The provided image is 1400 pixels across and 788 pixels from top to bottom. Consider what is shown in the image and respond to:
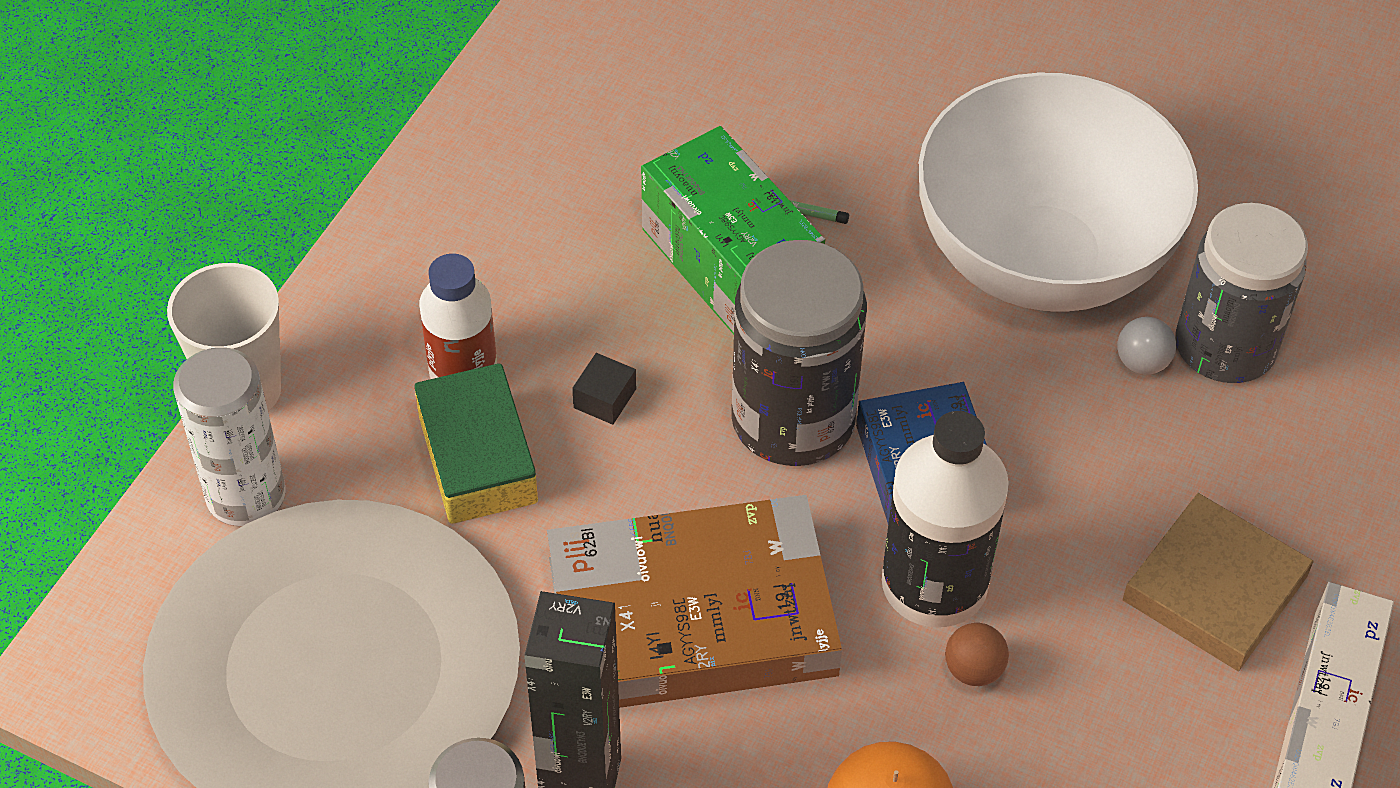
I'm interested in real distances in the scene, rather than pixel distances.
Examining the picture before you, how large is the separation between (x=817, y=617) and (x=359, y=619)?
0.29m

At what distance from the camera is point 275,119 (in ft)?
9.15

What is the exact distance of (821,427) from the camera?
1592 mm

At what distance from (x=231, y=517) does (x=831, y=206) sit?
1.610 feet

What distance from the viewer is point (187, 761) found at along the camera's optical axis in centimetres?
148.3

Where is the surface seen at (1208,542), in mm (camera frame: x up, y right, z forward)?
(-96, 330, 1572)

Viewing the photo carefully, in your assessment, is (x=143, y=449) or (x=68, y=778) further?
(x=143, y=449)

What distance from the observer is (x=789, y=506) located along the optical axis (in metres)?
1.57

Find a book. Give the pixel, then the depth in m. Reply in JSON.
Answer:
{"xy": [706, 597], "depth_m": 1.530}

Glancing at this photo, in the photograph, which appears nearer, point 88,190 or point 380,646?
point 380,646

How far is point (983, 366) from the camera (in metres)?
1.68

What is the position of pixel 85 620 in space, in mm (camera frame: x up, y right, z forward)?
(-145, -395, 1556)

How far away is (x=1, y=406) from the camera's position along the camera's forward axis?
100.36 inches

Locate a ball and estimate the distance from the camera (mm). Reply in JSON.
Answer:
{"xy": [977, 654], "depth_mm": 1504}

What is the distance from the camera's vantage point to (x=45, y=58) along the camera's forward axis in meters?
2.84

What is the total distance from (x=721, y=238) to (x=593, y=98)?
0.746ft

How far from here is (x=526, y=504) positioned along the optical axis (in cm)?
160.6

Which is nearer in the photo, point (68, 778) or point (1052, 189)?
point (1052, 189)

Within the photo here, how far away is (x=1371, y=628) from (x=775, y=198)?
0.49 metres
